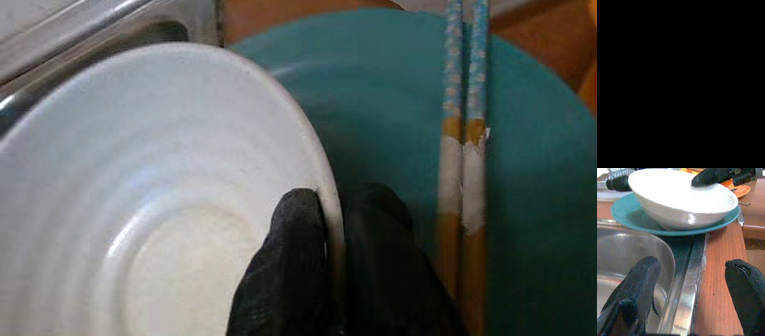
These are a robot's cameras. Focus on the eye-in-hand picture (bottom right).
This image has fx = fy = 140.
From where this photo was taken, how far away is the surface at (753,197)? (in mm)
roughly 422 mm
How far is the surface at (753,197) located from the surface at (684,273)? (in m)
roughly 0.371 m
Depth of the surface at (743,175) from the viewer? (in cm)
roughly 22.9 cm
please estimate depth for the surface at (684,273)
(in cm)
roughly 18.2 cm
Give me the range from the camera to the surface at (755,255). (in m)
roughly 0.359 m
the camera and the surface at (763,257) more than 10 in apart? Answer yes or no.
yes
